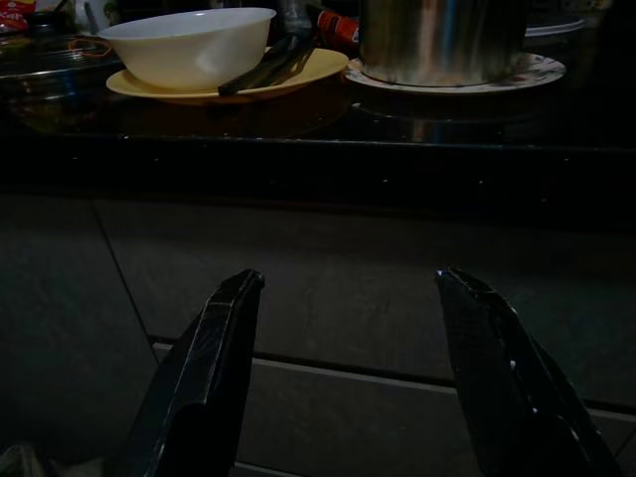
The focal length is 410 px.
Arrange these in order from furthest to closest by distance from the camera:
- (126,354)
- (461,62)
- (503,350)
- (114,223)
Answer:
(126,354) → (114,223) → (461,62) → (503,350)

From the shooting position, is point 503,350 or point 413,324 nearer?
point 503,350

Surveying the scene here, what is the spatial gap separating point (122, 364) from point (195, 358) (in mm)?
495

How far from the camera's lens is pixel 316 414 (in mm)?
448

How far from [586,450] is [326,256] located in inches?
10.70

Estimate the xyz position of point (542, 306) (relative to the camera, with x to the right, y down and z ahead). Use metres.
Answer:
(0.169, 0.057, 0.308)

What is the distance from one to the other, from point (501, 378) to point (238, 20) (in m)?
0.43

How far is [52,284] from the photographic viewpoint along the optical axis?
44.1cm

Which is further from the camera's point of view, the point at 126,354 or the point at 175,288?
the point at 126,354

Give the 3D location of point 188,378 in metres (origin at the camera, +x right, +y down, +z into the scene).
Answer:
(-0.023, 0.025, 0.070)

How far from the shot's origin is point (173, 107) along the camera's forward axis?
33.7cm

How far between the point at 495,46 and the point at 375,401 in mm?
341

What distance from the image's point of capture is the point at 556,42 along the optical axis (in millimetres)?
501

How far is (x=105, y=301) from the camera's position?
43.6cm

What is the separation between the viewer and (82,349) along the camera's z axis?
19.59 inches

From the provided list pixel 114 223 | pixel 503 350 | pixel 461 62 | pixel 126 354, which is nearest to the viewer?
pixel 503 350

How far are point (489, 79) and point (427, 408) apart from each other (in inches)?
12.14

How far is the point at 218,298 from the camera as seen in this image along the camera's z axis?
8.8 centimetres

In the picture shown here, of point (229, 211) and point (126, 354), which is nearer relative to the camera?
point (229, 211)

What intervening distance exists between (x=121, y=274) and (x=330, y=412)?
0.26 metres

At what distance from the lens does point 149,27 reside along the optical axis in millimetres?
401

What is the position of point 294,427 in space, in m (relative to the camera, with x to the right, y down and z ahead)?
(-0.030, 0.228, 0.471)

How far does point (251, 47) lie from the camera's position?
35.6 centimetres
